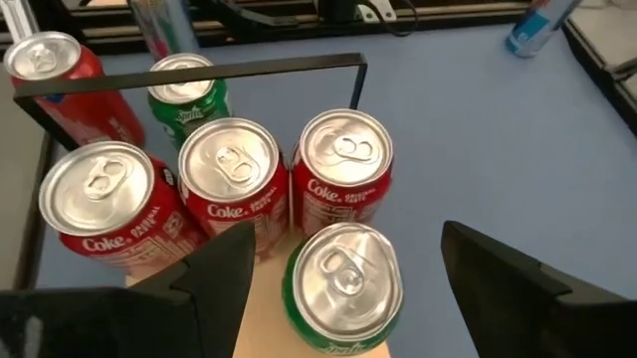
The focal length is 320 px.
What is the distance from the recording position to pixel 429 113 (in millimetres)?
422

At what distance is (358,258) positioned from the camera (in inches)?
6.14

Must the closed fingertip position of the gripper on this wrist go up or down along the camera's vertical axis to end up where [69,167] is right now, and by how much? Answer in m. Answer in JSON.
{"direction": "up", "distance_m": 0.026}

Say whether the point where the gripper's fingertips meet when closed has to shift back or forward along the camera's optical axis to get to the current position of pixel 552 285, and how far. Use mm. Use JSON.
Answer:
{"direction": "back", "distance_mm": 44}

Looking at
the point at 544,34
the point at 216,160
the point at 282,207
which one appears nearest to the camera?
the point at 216,160

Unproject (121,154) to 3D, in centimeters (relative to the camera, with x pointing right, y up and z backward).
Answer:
(-11.1, 1.5, -17.7)

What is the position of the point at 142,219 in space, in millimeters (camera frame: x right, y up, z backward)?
(-93, -20, -166)

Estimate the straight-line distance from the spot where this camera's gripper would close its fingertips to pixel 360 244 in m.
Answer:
0.052

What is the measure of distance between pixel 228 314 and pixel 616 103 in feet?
1.962

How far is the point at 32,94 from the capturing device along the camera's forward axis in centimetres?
17.5

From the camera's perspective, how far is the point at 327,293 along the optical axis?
0.150 meters

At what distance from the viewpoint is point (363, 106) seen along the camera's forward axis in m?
0.418

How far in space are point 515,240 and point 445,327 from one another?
129mm

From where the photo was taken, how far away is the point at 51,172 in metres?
0.167

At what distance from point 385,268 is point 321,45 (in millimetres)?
388

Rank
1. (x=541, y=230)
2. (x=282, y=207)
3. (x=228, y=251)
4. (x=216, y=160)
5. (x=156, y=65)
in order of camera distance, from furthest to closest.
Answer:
(x=541, y=230)
(x=156, y=65)
(x=282, y=207)
(x=216, y=160)
(x=228, y=251)

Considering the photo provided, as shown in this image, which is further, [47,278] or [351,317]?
[47,278]

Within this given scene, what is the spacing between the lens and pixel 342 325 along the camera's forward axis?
0.145 meters

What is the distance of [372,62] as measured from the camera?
1.495 feet

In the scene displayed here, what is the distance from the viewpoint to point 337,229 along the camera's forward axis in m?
0.163

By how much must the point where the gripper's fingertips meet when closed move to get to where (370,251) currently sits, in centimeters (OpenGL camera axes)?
(1.2, -1.6, -4.9)

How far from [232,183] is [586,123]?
0.497m

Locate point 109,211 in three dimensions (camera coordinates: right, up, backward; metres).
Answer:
(-0.108, -0.015, -0.161)

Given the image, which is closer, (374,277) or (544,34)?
(374,277)

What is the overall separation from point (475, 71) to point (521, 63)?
3.24 inches

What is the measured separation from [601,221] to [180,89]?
0.469 metres

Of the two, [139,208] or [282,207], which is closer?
[139,208]
